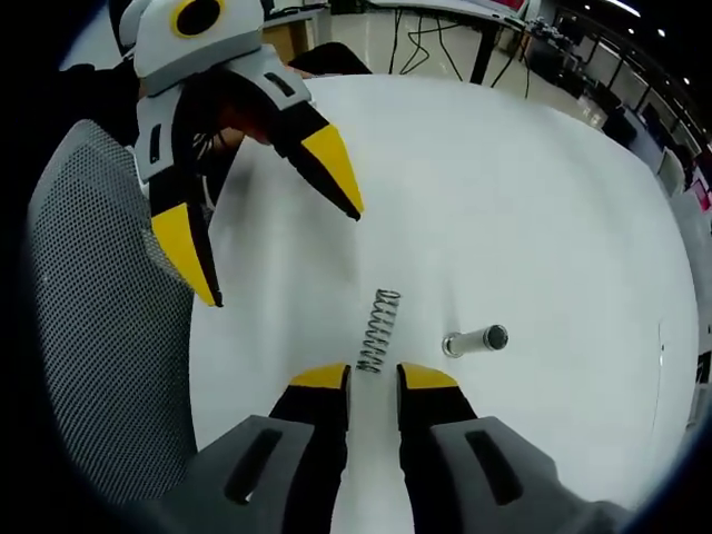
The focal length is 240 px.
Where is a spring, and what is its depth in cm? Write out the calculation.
Position in the image: (386, 303)
Edges: (368, 371), (390, 290)
Size in the image = √((390 − 368)² + (371 − 290)²) = 84 px
Physical size ≈ 5.4 cm
Distance = focal length × physical size / size in the image = 240 × 5.4 / 84 = 15.4 cm
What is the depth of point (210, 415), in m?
0.120
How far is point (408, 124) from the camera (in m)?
0.229
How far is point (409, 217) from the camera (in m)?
0.178
